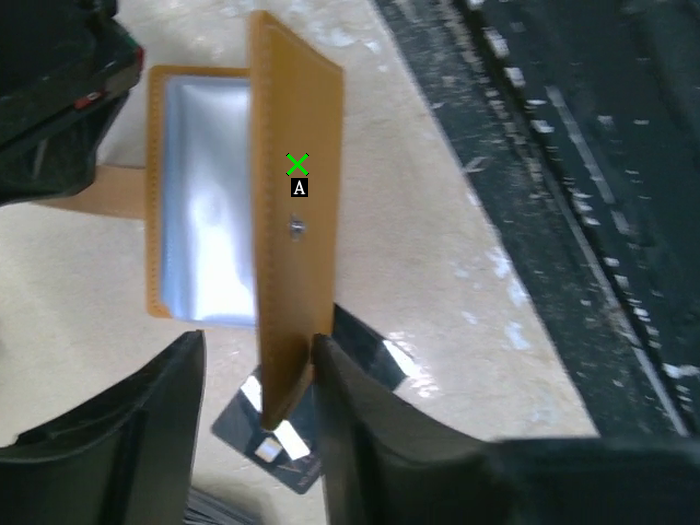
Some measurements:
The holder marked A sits 13.8 cm from the camera.
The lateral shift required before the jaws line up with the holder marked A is 1.3 cm to the right.
